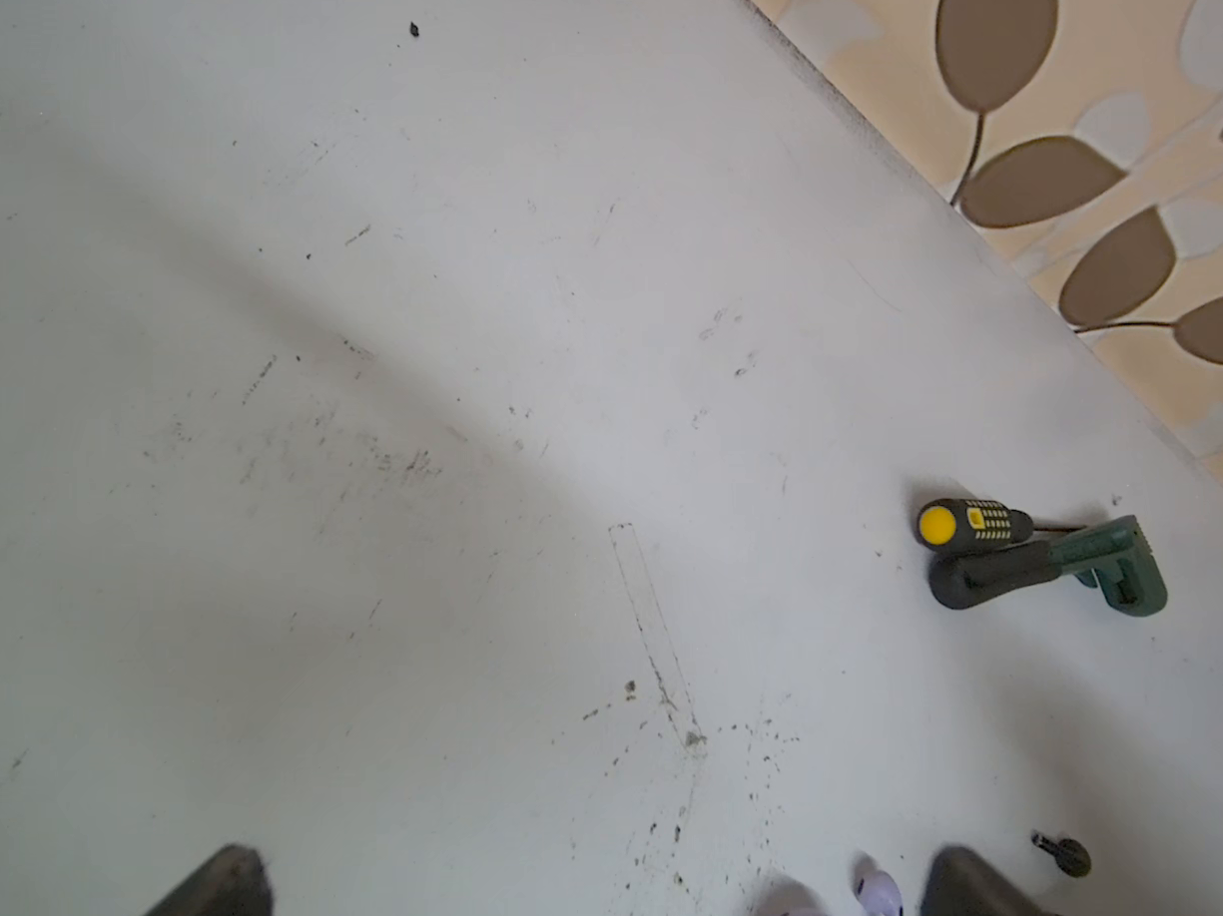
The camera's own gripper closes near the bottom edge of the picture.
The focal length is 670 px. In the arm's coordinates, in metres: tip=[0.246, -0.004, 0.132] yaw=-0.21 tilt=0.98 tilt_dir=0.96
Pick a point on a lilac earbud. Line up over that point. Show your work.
Lilac earbud: at (876, 891)
Spot straight below the gripper: (372, 852)
Gap right in the picture ≈ 0.197 m
Gap up in the picture ≈ -0.018 m
Picture right, in the arm's axes = (cos(yaw), sin(yaw)) = (cos(-0.21), sin(-0.21)) = (0.978, -0.208)
Picture up, in the arm's axes = (-sin(yaw), cos(yaw)) = (0.208, 0.978)
Move = gap right × picture right + gap up × picture up = 0.197 × (0.978, -0.208) + (-0.018) × (0.208, 0.978) = (0.189, -0.059) m
New position = tip + move = (0.246, -0.004) + (0.189, -0.059) = (0.435, -0.063) m
Distance to move = √(0.189² + (-0.059)²) = 0.198 m
Lined up already (within 0.02 m)? 0.198 ≥ 0.02, so no
